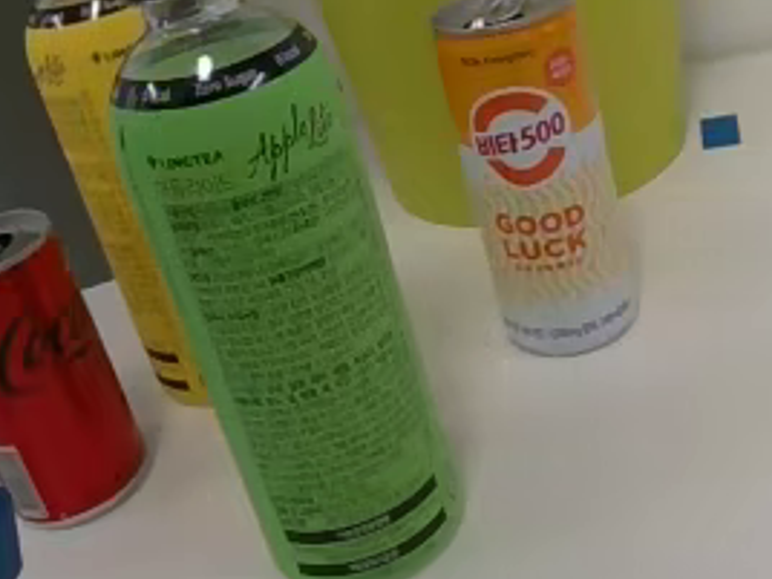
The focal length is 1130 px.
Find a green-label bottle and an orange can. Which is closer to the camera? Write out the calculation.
Green-label bottle: at (249, 168), depth ~ 28.1 cm
Orange can: at (517, 79), depth ~ 38.0 cm
Depths: 28.1 < 38.0
Answer: green-label bottle
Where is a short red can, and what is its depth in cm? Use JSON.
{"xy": [7, 324], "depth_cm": 37.3}
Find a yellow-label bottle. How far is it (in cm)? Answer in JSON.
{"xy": [76, 41], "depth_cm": 39.5}
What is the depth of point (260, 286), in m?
0.294
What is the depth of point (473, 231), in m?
0.543
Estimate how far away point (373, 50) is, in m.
0.520
